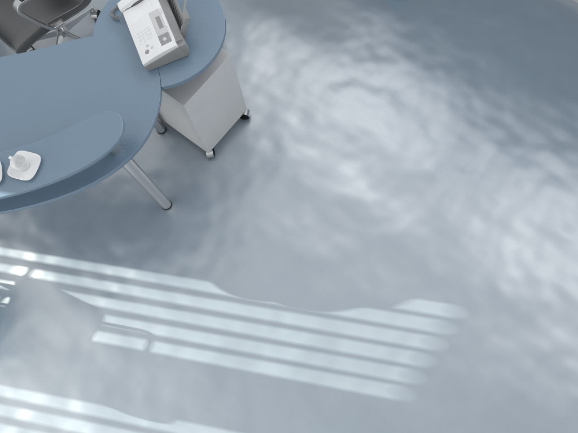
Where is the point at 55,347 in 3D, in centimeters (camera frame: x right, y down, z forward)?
(-124, 70, 266)

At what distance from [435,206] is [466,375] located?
89 cm

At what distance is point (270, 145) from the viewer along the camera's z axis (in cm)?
294

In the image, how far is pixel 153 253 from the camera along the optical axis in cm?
279

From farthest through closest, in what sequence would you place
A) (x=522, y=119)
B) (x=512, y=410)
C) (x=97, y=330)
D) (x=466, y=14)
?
1. (x=466, y=14)
2. (x=522, y=119)
3. (x=97, y=330)
4. (x=512, y=410)

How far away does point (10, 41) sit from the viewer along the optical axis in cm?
274

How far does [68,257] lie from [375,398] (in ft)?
5.99

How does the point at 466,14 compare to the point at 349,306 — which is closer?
the point at 349,306

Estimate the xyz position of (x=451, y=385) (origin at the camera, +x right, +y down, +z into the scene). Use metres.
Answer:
(0.81, 0.84, 2.48)

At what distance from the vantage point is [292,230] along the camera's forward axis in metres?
2.77

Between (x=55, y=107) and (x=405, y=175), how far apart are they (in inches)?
71.5

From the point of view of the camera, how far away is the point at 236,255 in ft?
9.02

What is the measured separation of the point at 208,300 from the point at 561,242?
6.25ft

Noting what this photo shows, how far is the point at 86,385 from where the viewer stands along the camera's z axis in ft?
8.51

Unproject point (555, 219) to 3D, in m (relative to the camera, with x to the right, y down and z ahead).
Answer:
(1.44, 0.01, 2.70)

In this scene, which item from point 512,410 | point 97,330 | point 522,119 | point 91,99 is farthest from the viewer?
point 522,119

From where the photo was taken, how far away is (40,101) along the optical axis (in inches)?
88.1

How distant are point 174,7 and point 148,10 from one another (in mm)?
119

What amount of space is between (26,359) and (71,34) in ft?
6.43

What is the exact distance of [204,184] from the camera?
2.89 metres

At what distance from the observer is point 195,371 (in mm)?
2579

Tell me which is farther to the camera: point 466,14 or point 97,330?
point 466,14
